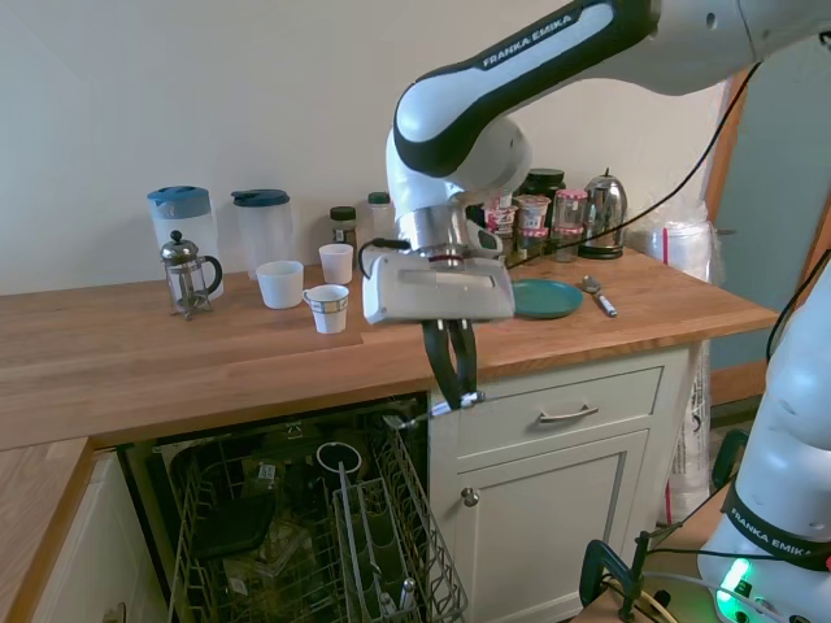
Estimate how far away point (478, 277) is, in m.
0.632
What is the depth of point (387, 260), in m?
0.564
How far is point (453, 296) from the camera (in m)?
0.599
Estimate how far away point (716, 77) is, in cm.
46.3
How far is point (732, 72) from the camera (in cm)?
46.1
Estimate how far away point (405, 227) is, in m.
0.601
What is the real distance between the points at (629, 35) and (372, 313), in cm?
34.3
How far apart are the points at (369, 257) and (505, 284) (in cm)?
18.2
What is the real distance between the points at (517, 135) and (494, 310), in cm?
20.2
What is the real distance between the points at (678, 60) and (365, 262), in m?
0.345
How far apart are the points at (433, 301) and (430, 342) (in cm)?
4.7
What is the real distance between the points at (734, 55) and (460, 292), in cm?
33.7
